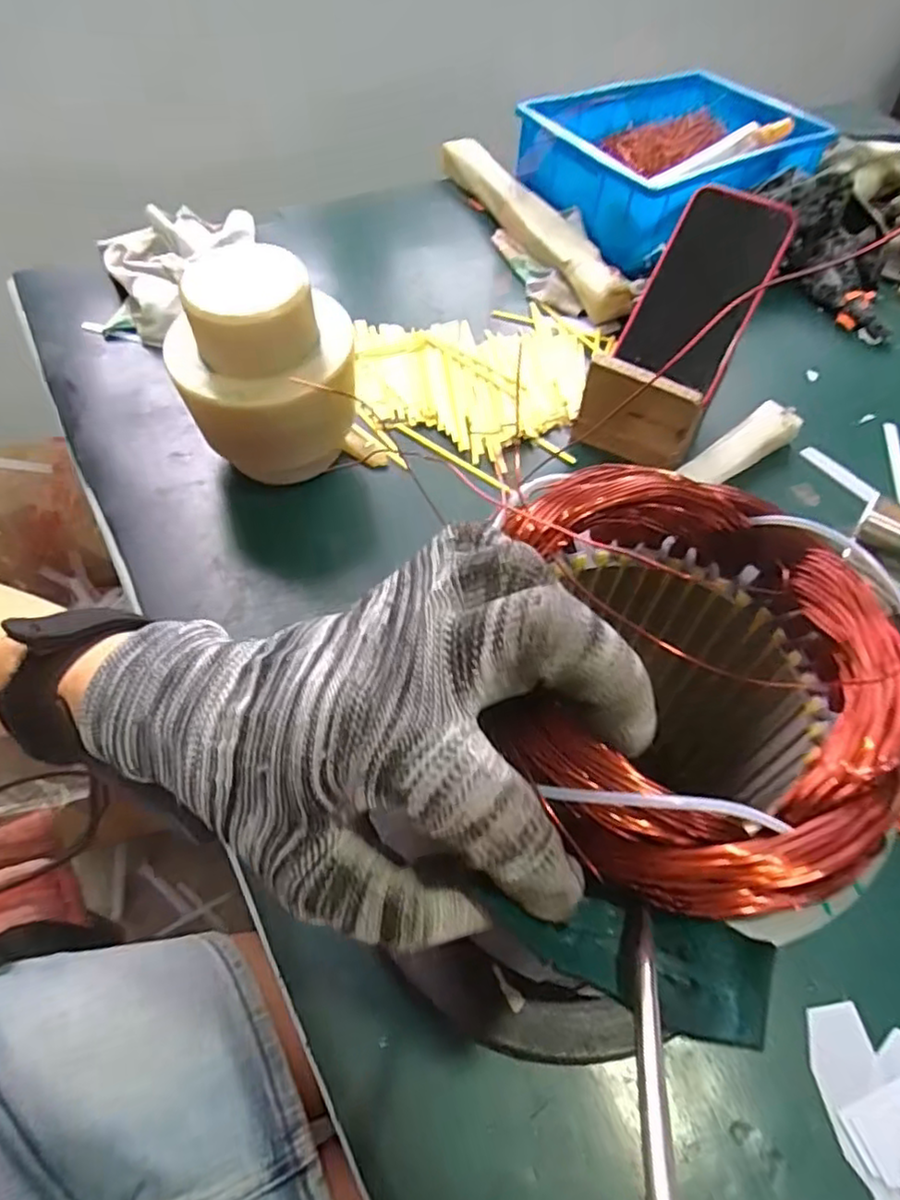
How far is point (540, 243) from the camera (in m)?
0.638
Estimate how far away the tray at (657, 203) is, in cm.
68.8
